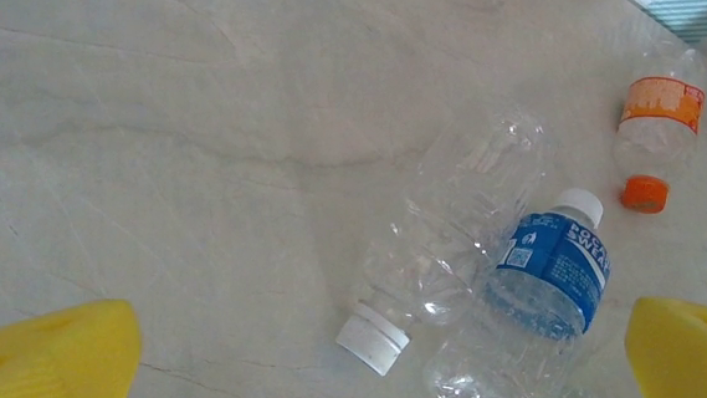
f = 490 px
Imagine a barrier running down the right edge of the frame. Which would be nearer to it sideways, the blue-label bottle at (547, 276) or the orange-label bottle at (659, 133)?
Answer:
The orange-label bottle
For the slowest grab of the orange-label bottle at (659, 133), should the gripper parked at the left or right edge of the picture be used?
Answer:
Left
Looking from the bottom of the picture upward, is the orange-label bottle at (659, 133) seen later than the blue-label bottle at (547, 276)?
Answer:
Yes
